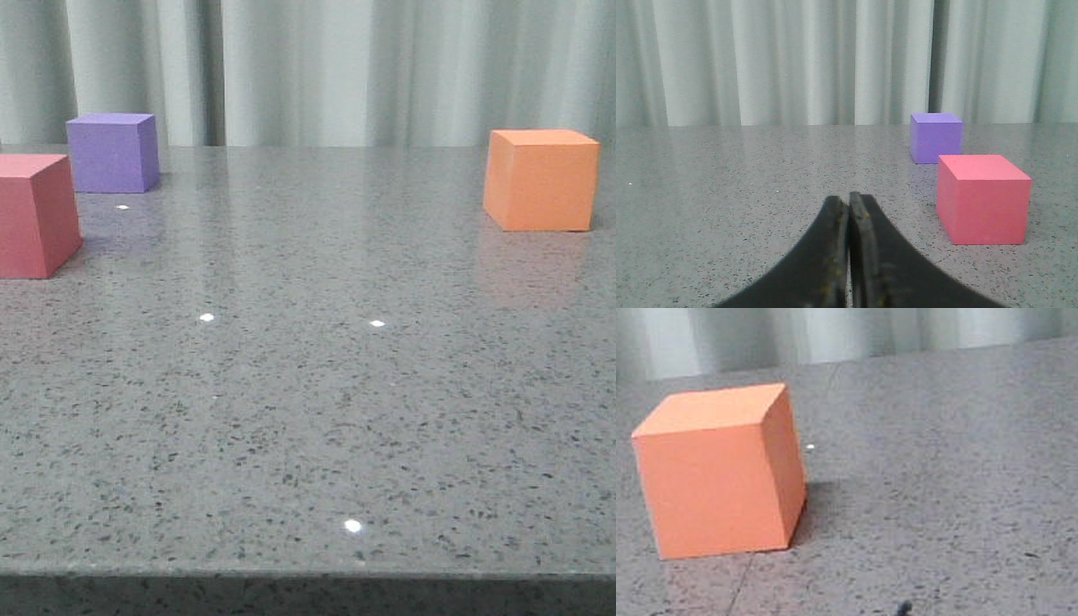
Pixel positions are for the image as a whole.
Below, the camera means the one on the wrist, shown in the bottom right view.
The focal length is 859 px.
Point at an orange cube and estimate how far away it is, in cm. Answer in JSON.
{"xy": [721, 473], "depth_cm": 38.3}
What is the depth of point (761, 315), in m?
0.740
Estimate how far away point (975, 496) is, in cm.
42.2
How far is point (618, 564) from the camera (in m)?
0.400
